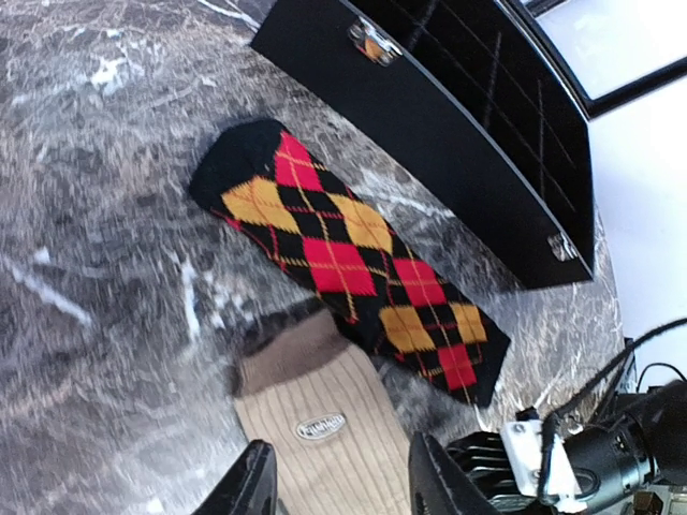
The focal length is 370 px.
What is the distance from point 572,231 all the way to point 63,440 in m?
0.44

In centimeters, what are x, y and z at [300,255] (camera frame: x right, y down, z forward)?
(-2.0, -0.2, 21.4)

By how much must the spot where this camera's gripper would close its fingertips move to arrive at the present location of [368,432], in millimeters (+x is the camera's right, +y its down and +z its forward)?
(18, 49, 108)

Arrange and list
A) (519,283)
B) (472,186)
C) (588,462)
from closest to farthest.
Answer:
(588,462) → (472,186) → (519,283)

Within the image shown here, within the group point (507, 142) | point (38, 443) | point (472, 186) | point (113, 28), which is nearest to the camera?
point (38, 443)

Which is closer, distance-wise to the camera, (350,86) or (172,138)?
(172,138)

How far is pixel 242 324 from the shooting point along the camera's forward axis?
0.19m

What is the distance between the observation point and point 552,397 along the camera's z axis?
35.5 cm

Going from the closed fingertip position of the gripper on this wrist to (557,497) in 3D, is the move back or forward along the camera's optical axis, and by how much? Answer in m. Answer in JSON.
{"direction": "forward", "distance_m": 0.025}

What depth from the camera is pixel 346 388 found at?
0.20m

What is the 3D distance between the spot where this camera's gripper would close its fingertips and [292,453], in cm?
10.6

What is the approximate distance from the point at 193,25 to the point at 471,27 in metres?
0.29

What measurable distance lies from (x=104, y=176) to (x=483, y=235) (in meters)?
0.29

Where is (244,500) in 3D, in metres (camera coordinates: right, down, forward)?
(-0.018, 0.048, 0.061)

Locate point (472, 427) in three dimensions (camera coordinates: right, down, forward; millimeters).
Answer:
(118, 143, 275)

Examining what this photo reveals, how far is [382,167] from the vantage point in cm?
26.8

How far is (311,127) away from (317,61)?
4.6 cm

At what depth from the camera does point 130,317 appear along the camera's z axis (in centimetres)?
16.2

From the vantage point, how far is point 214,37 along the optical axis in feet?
0.69

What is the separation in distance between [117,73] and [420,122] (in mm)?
197

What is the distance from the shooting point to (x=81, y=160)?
159 millimetres

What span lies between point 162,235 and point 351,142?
0.484 feet

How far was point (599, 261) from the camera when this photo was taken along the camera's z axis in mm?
508

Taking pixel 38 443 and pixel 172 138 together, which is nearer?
pixel 38 443

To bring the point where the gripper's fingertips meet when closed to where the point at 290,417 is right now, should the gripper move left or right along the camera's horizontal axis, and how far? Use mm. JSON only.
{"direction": "left", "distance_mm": 26}

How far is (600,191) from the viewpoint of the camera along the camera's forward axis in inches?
23.81
